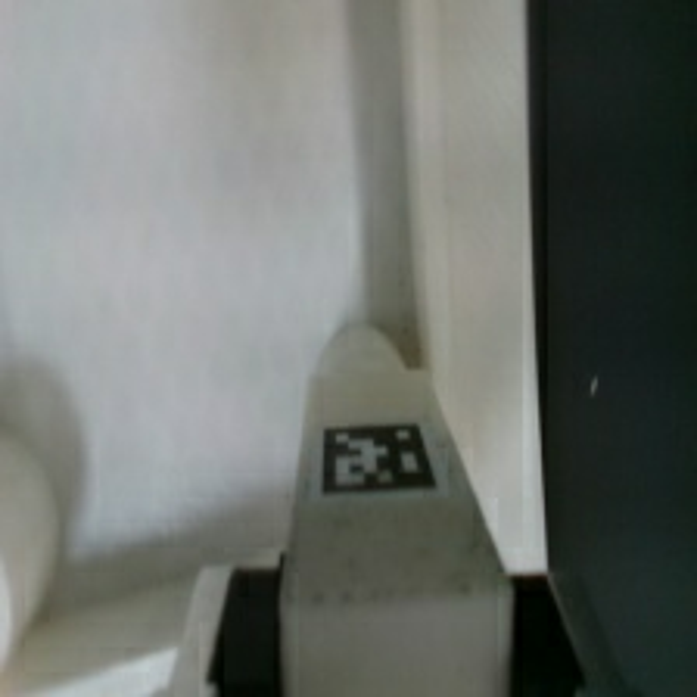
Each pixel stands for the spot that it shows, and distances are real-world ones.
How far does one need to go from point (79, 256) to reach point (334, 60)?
0.274 feet

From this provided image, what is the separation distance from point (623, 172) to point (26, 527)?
192 mm

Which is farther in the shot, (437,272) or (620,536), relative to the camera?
(620,536)

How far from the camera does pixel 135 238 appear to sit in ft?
0.487

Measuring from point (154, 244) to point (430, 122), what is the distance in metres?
0.085

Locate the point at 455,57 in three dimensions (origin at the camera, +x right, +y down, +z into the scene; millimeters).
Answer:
(25, -39, 119)

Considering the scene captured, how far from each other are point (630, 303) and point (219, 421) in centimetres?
13.2

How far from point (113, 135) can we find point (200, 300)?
0.036 m

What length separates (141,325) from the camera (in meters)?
0.152

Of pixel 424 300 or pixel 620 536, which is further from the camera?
pixel 620 536

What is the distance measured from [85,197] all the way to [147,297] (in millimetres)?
24

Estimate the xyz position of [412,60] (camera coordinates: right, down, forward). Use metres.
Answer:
(0.014, -0.038, 0.119)

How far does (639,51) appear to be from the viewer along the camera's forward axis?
0.147 m

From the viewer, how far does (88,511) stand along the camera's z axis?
15.9 centimetres

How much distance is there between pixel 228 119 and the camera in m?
0.145

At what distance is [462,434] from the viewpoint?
0.429ft

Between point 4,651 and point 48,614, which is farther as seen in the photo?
point 48,614

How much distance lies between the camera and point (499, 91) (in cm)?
12.0

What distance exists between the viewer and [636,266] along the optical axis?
0.155 m

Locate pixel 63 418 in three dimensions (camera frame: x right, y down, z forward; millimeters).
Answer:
(-91, 13, 155)

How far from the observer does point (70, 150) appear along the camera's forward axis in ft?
0.476
